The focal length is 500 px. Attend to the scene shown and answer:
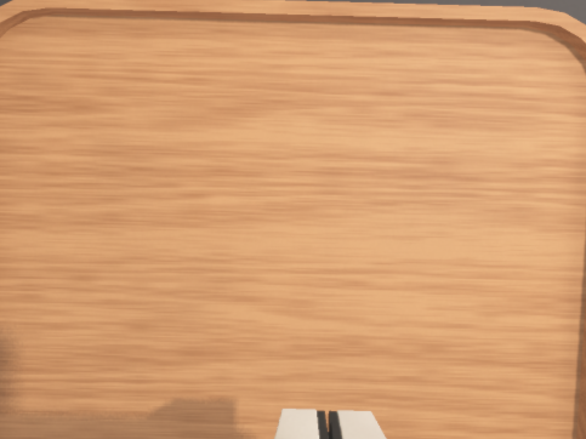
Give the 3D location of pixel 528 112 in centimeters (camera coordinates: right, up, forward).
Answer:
(10.7, 4.9, 23.4)

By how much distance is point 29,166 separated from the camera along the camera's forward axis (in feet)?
0.739

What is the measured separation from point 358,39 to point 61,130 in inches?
5.54

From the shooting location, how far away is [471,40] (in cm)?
23.2

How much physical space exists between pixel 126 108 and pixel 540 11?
0.615ft

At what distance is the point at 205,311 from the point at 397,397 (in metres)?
0.100

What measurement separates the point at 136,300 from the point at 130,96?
9.3cm

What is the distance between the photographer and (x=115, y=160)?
0.744ft

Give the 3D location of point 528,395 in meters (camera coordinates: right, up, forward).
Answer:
(0.112, -0.084, 0.238)

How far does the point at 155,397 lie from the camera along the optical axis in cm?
23.1

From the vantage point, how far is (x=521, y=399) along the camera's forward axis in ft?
0.781

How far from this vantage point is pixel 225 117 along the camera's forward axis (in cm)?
22.8

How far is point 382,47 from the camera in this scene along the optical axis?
0.755ft

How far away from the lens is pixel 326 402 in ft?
0.769

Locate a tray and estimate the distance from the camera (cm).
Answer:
(279, 234), 23.1 cm
